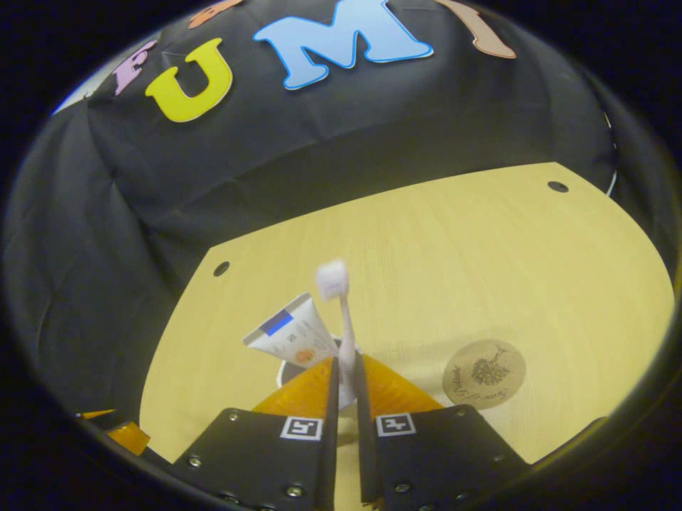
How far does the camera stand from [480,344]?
0.669 ft

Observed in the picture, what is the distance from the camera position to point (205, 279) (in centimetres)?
53.7

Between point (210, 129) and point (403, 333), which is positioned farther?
point (210, 129)

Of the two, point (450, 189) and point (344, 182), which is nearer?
point (450, 189)

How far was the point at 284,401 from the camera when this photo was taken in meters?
0.082

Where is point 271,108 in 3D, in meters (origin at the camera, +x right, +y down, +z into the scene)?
(-0.161, -0.410, 0.447)

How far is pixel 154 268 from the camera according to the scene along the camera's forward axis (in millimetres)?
725

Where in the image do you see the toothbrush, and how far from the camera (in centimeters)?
(347,346), 13.8 centimeters

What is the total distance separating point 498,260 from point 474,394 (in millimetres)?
217

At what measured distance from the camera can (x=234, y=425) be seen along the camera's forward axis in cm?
5.5

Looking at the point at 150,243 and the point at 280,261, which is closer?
the point at 280,261

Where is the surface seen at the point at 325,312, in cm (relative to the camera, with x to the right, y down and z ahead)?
(-2.2, 9.3, 32.8)

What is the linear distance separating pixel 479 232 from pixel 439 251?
0.287 ft

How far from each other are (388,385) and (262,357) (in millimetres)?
255

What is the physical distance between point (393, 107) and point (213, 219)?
25.56 inches

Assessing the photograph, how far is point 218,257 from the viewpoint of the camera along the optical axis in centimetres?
61.5

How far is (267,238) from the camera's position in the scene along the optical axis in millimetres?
585

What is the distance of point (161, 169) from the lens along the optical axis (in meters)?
0.547
